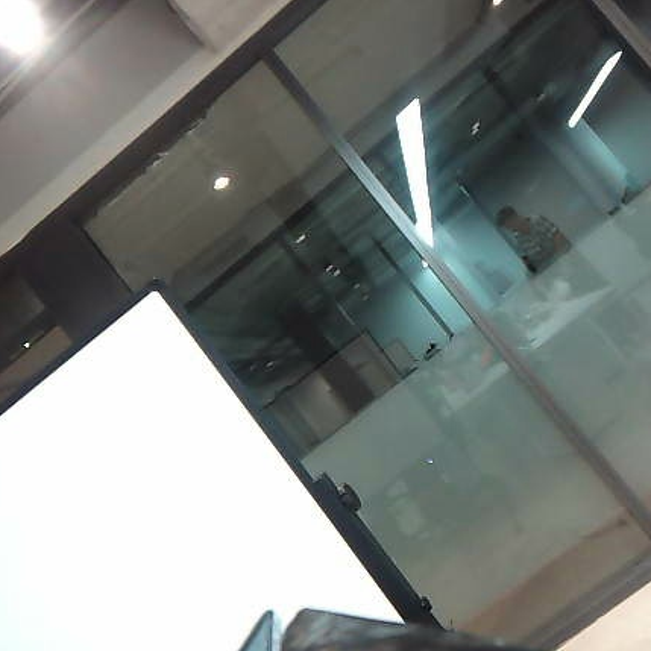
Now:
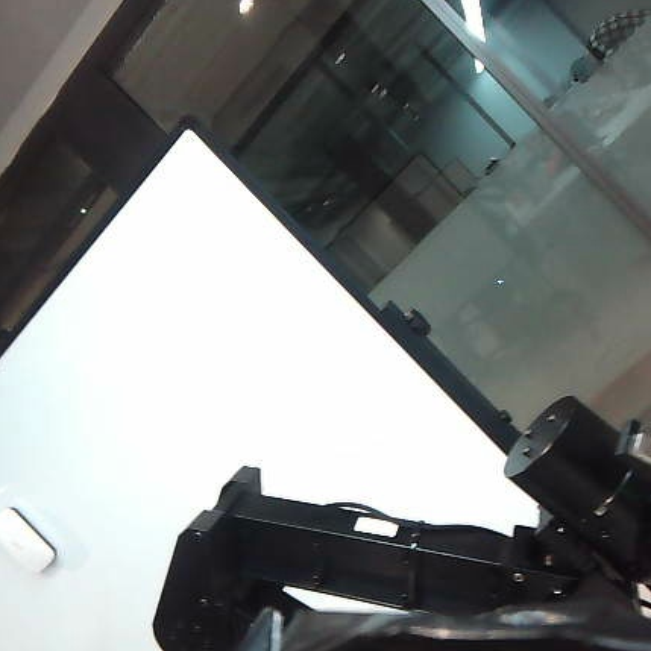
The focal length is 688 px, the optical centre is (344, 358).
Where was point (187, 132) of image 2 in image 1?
[153, 294]
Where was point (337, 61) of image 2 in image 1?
[298, 241]
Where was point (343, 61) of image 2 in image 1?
[303, 241]
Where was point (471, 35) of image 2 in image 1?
[418, 236]
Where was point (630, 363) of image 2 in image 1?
[550, 557]
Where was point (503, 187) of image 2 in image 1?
[439, 372]
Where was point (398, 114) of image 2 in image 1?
[348, 292]
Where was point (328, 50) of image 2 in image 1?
[291, 231]
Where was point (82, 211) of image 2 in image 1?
[26, 345]
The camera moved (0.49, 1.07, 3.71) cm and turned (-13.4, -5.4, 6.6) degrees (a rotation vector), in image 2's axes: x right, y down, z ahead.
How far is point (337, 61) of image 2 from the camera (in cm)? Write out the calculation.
Same point in image 1: (298, 241)
Lens distortion: small
Corrected for the turn = (298, 241) rotated by (13.4, 5.4, -6.6) degrees = (338, 69)
Disparity in y = 69 - 61 = 8 px, too small to triangulate
Depth: about 292.5 cm
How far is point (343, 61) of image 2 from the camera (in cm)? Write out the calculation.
Same point in image 1: (303, 241)
Lens distortion: small
Corrected for the turn = (303, 241) rotated by (13.4, 5.4, -6.6) degrees = (344, 68)
Disparity in y = 68 - 61 = 7 px, too small to triangulate
Depth: about 292.0 cm
